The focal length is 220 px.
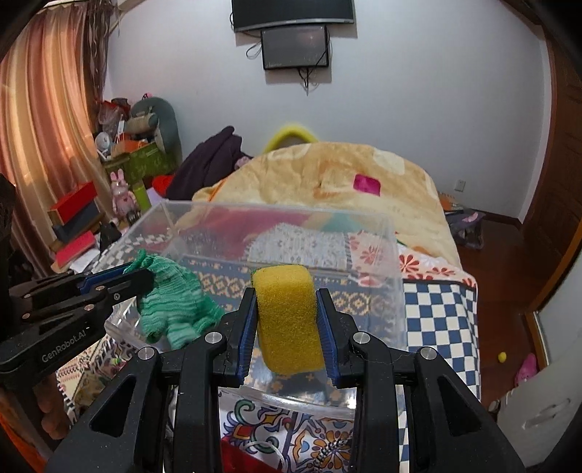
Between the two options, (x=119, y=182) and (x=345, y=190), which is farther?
(x=119, y=182)

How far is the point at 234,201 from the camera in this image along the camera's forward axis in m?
0.639

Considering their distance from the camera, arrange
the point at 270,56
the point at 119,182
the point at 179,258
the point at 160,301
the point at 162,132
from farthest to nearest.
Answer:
the point at 162,132 > the point at 270,56 > the point at 119,182 > the point at 179,258 > the point at 160,301

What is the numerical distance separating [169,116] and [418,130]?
69.17 inches

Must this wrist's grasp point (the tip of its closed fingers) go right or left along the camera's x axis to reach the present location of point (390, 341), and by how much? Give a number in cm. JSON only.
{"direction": "right", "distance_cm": 6.0}

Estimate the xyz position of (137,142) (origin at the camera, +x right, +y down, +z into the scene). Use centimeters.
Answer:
(-103.8, -69.9, 122.4)

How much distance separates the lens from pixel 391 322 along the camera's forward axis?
11.9cm

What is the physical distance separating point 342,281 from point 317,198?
16.58 inches

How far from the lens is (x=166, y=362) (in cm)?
6.4

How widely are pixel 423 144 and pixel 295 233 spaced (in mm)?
1496

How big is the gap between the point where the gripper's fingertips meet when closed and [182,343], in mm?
79

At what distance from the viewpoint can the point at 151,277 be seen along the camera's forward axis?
5.82 inches

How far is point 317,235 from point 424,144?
4.883ft

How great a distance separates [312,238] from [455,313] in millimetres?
173

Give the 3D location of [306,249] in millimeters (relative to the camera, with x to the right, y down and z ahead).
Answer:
(22, 8, 231)

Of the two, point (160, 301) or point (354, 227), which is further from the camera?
point (354, 227)

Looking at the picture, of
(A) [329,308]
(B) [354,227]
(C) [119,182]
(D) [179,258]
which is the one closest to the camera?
(A) [329,308]

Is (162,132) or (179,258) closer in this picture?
(179,258)

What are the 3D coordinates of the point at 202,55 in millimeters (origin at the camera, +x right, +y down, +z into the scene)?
(-569, -1290, 1088)

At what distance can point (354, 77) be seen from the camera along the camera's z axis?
105.4cm

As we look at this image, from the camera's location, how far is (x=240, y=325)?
3.35 inches

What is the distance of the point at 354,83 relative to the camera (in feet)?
3.546

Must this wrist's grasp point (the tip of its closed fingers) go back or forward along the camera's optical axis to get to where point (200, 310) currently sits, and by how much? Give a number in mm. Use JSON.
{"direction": "forward", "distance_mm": 29}

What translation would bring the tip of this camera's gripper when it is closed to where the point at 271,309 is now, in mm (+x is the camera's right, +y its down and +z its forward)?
(-8, -2, -18)

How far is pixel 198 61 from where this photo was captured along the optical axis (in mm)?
1118

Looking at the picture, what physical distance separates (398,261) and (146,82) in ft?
6.851

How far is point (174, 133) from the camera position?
141.1cm
